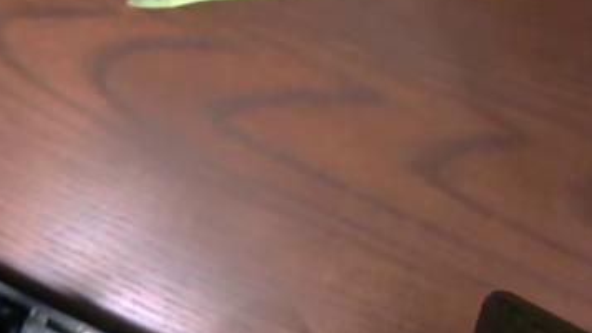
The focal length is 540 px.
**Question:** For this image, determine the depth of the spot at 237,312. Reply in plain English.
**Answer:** The camera sees the spot at 237,312 at a depth of 0.355 m.

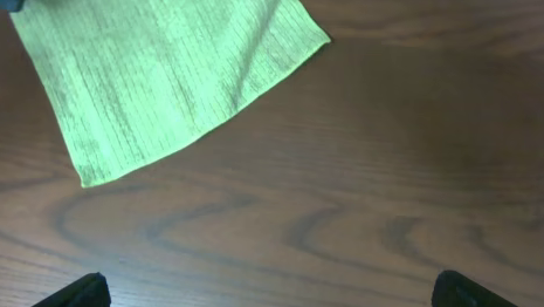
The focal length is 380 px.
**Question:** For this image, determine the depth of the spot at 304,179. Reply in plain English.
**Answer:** The camera sees the spot at 304,179 at a depth of 0.373 m.

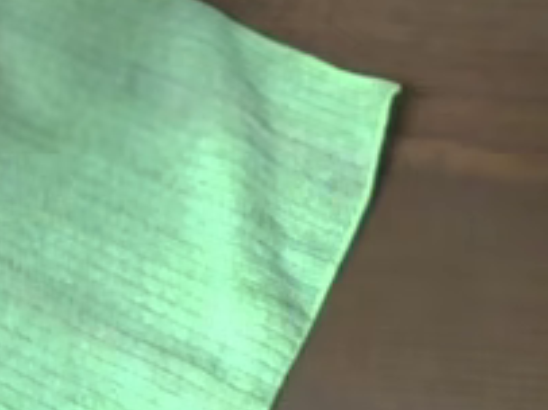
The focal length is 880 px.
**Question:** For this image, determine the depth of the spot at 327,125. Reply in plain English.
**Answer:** The camera sees the spot at 327,125 at a depth of 0.451 m.

